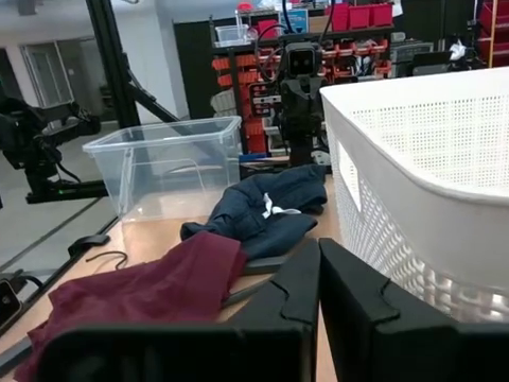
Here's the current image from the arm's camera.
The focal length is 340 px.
Under 60 cm from my fingertips to the slate-blue cloth at pixel column 270, row 235? (yes/no)
Answer:
yes
